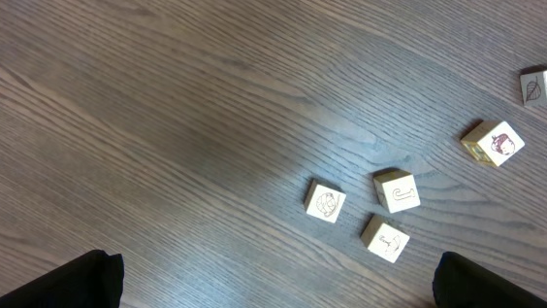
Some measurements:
Estimate depth: pixel (340, 151). I need it in inches. Answer in a sentence.
The distance from the camera to pixel (340, 151) is 12.6 inches.
how far away is pixel (335, 243) from the camera in this shot
I need it in inches. Answer in a sentence.
In camera coordinates, pixel (335, 243) has a depth of 13.0 inches.
Is the separation between pixel (335, 180) and the camera under 7 inches? Reply YES or NO.
NO
Is it pixel (323, 188) or pixel (144, 266) that's farther from the camera? Answer in a sentence.
Given pixel (323, 188) and pixel (144, 266), the farther one from the lens is pixel (144, 266).
I'd like the distance from the camera to pixel (449, 196). I need it in inches. Answer in a sentence.
Pixel (449, 196) is at a depth of 12.7 inches.
What's the camera's distance to pixel (396, 256)? I need it in inches. Answer in a sentence.
The distance from the camera to pixel (396, 256) is 11.8 inches.
dist pixel (144, 266) to pixel (335, 180)? I need it in inches. Answer in a sentence.
The 3D distance between pixel (144, 266) and pixel (335, 180) comes to 8.9 inches.
